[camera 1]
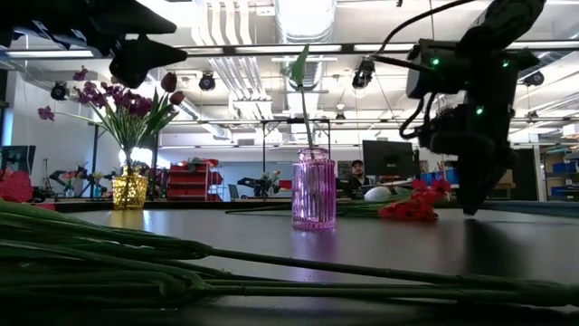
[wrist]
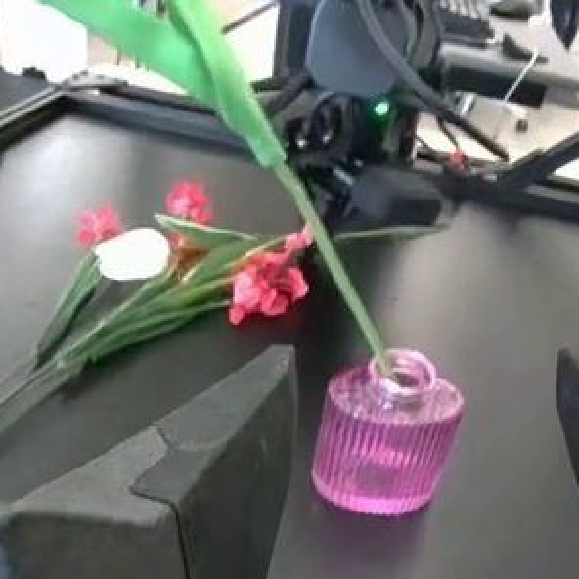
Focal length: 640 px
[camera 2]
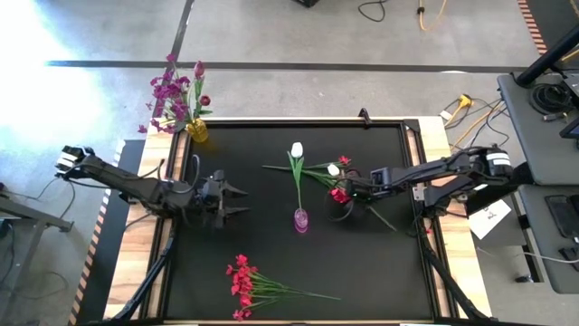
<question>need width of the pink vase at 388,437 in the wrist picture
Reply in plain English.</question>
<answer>Maybe 67 millimeters.</answer>
